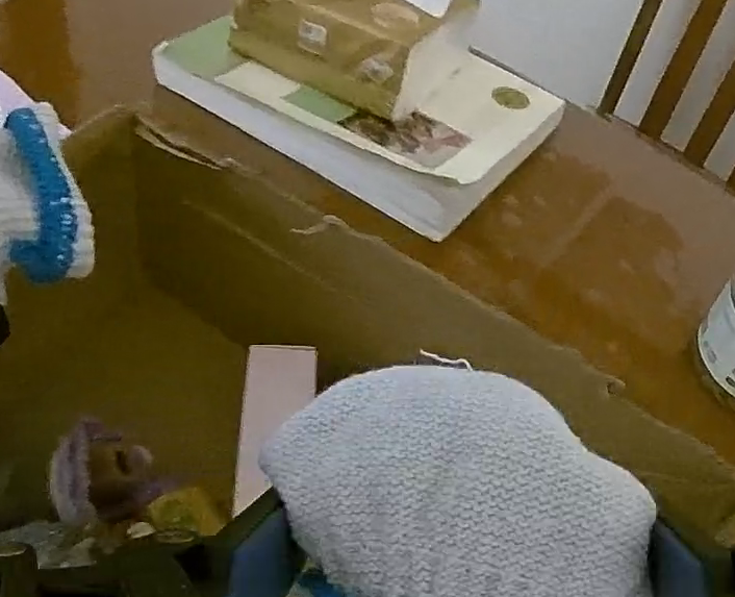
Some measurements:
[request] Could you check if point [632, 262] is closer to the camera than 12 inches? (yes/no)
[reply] No.
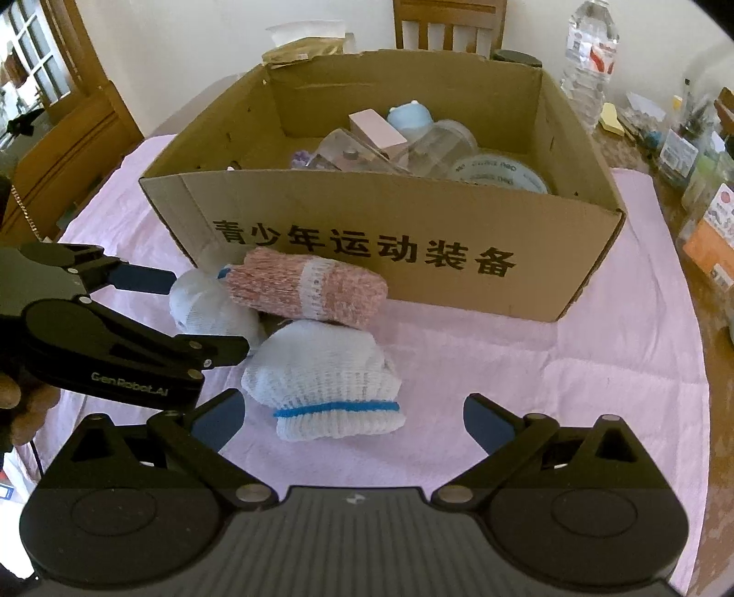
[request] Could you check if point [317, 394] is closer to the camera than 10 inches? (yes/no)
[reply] Yes.
